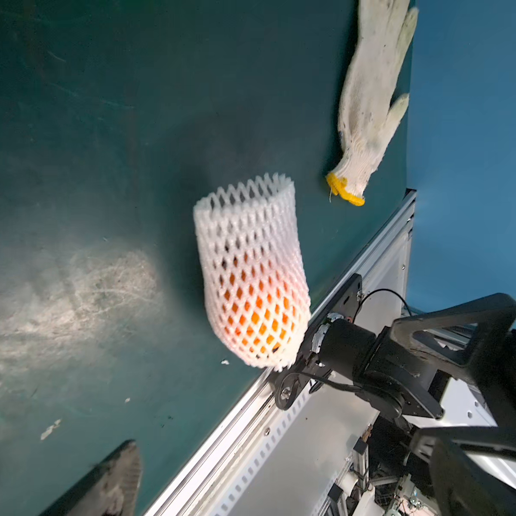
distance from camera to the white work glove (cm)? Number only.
28.2
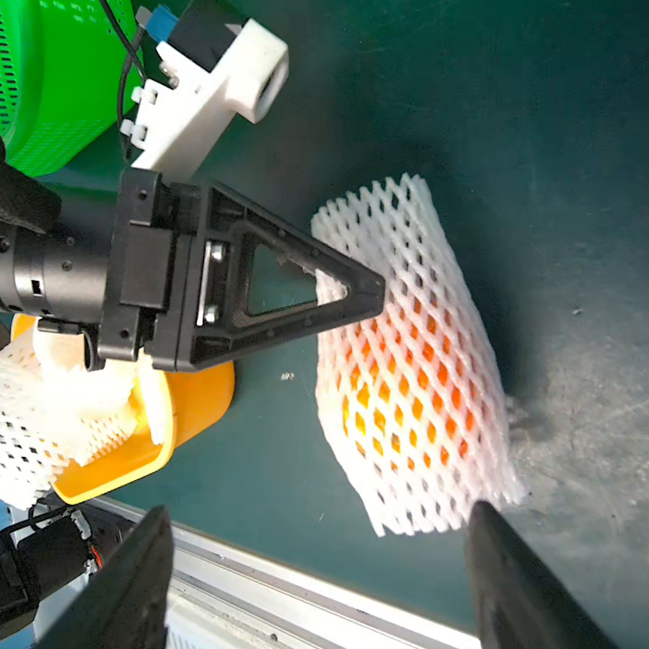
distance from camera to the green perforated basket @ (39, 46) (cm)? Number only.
25.9
